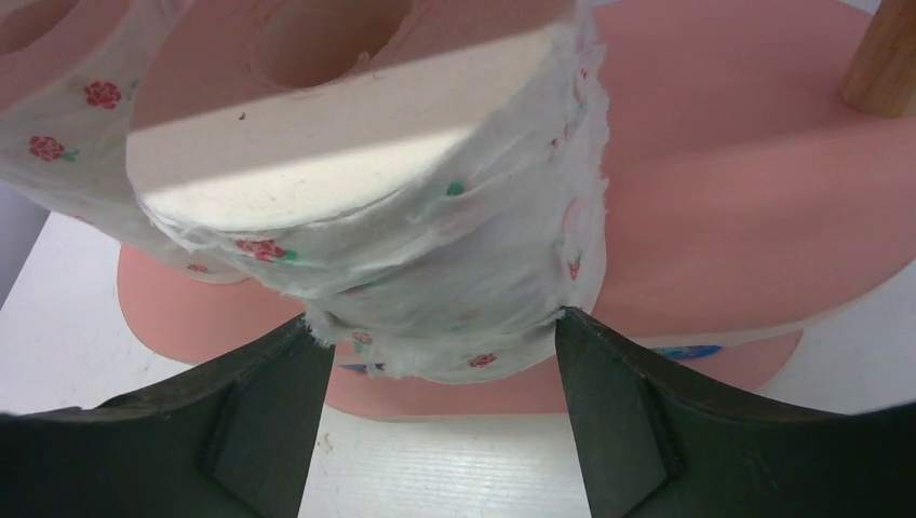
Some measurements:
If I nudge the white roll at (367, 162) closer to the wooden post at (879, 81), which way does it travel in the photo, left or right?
right
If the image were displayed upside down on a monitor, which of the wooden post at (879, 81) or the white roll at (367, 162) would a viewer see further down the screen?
the wooden post
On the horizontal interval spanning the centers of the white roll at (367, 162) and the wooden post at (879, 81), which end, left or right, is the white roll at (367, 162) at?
left
